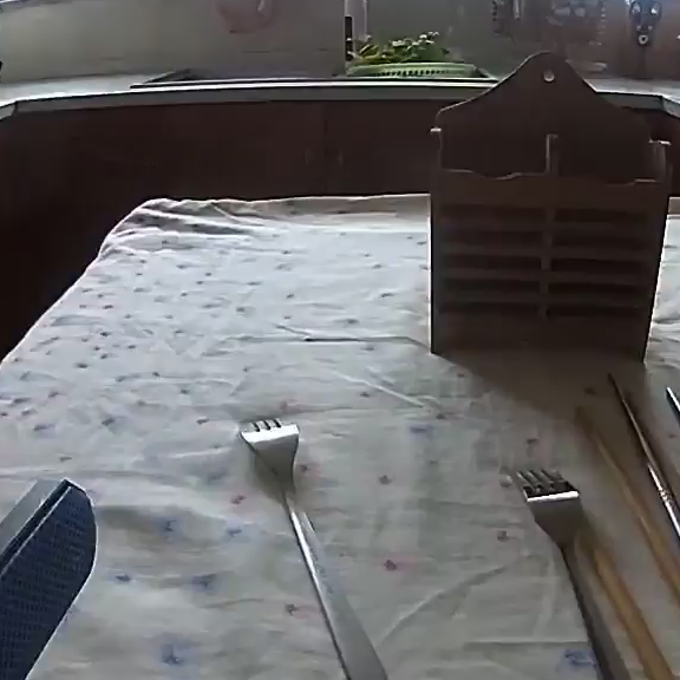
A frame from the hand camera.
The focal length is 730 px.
- width of the wooden holder at [547, 182] in scene: 0.144 metres
- the wooden holder at [547, 182] camera distance: 0.420 metres
